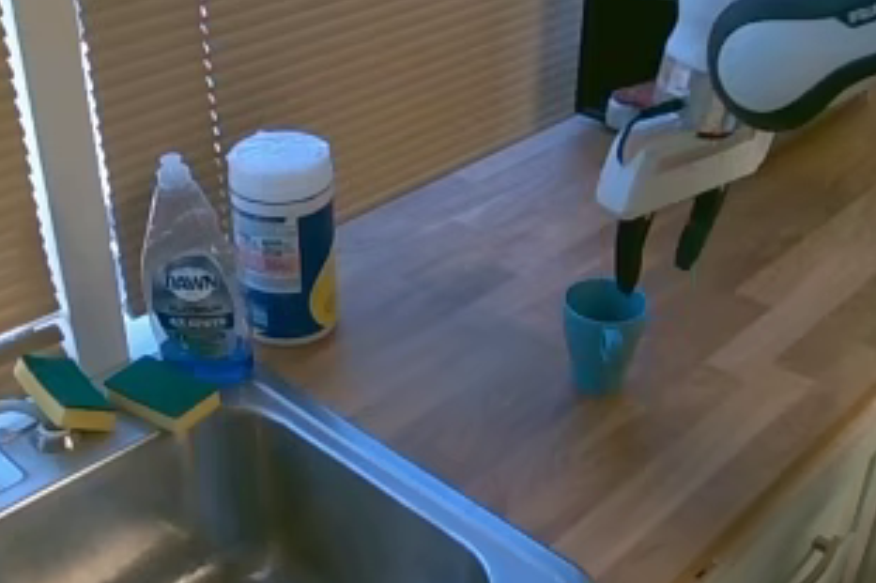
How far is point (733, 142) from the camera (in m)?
0.998
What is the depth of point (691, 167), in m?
0.971
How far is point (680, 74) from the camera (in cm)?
92.3
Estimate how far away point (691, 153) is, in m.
0.965
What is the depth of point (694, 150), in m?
0.965
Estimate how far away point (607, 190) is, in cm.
94.5
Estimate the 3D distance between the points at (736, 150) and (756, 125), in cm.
19.6
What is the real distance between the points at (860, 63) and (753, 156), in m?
0.283
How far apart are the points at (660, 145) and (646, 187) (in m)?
0.039
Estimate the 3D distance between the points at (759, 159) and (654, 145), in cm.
17.0
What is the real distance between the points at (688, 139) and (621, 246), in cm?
11.8
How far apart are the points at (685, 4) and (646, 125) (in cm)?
10.0
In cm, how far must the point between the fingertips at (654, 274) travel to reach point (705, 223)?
6.6
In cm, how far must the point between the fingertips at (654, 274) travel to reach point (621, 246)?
7.2
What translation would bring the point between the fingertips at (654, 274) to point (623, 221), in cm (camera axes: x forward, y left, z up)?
-6.9, 4.5, 4.7
